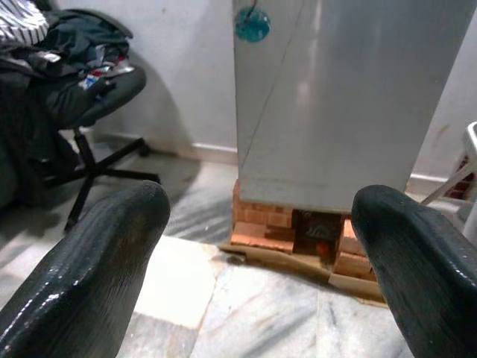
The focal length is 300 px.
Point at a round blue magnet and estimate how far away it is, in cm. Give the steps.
Location: (253, 22)
Endpoints: (236, 36), (266, 13)
Span in pixels = √((266 - 236)² + (36 - 13)²) = 38 px
Actual span ≈ 7.6 cm
Distance = focal length · actual span / span in pixels = 300 · 7.6 / 38 = 60.0 cm
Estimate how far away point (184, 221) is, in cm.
117.7
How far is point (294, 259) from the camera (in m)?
0.933
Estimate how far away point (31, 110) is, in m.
0.858
